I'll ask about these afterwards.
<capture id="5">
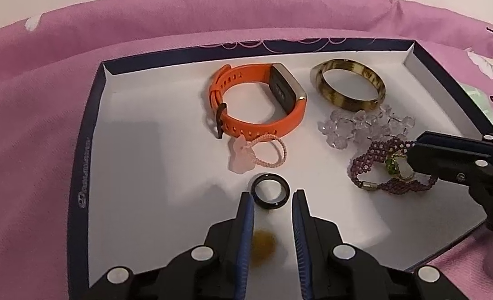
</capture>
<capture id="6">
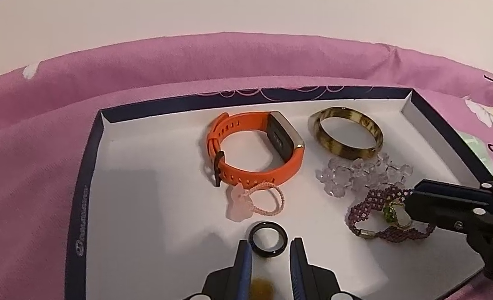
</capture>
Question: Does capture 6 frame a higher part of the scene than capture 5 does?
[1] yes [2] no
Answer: [1]

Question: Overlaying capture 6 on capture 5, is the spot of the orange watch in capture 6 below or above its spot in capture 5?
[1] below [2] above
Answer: [1]

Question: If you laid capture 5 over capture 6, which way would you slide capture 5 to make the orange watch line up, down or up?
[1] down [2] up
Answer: [1]

